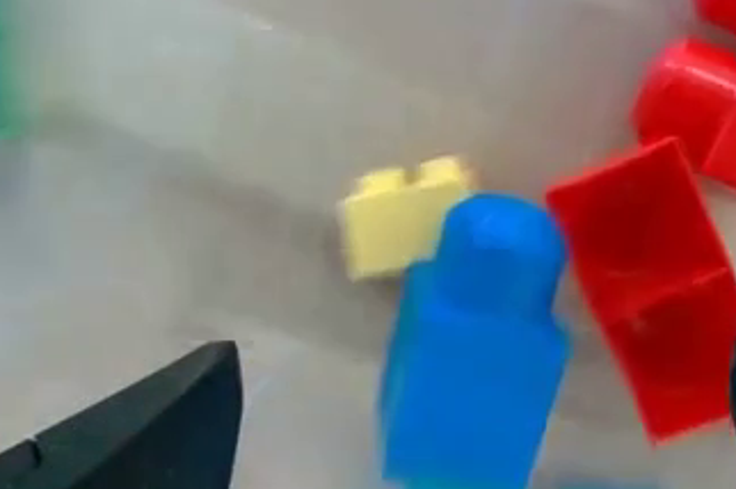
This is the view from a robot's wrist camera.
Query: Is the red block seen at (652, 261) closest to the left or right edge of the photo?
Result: right
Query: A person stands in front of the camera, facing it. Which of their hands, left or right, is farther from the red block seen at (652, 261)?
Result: right
